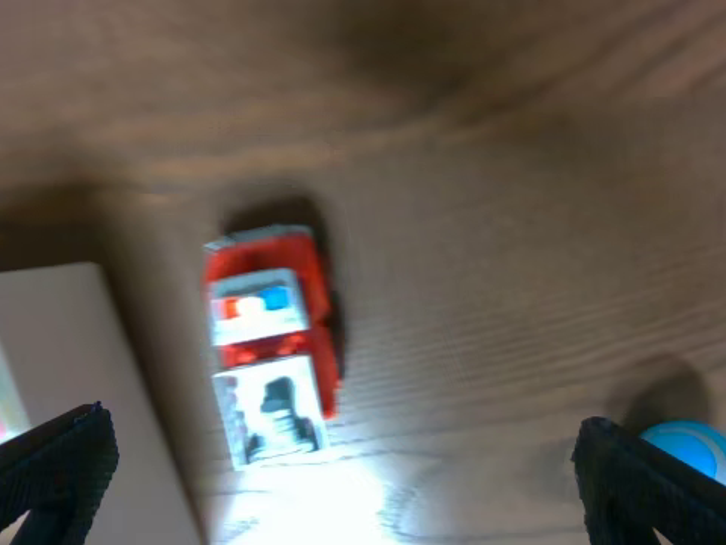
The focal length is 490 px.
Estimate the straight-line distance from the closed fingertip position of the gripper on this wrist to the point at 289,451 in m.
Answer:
0.123

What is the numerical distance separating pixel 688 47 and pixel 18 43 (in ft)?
1.218

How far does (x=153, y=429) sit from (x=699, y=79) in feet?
1.194

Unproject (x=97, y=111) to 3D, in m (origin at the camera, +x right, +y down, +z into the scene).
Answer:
(-0.149, -0.091, 0.267)

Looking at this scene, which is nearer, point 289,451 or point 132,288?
point 289,451

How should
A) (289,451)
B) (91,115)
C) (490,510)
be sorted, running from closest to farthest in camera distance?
(289,451) < (91,115) < (490,510)

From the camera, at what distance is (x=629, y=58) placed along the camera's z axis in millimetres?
274

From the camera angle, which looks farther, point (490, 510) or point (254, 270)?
point (490, 510)

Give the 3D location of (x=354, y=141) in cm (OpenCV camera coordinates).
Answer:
(-0.5, -7.3, 27.3)

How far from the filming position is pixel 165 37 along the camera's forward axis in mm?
266

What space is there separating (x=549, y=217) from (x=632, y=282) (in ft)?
0.198

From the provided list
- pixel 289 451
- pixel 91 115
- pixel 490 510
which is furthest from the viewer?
pixel 490 510

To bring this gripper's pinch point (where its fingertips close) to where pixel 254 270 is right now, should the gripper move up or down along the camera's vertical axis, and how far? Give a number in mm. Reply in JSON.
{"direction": "up", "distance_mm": 36}

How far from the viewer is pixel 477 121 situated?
0.900 feet

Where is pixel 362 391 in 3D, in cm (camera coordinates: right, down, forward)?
(-0.1, 6.8, 28.3)

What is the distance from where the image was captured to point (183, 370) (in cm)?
28.0

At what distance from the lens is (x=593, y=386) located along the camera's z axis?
0.940ft

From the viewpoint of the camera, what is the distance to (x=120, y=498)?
238mm

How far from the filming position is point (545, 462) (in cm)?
28.9

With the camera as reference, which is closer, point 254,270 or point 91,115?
point 254,270

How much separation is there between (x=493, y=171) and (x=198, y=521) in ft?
0.873

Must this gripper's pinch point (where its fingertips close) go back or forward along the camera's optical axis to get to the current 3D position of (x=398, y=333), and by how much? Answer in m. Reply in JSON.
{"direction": "forward", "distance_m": 0.187}

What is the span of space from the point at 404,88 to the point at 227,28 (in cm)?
10.4

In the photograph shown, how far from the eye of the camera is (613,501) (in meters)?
0.085

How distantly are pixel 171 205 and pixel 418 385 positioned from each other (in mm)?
174

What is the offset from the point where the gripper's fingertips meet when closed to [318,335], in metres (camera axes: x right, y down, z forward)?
(-0.017, -0.005, 0.137)

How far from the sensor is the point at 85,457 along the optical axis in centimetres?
8.5
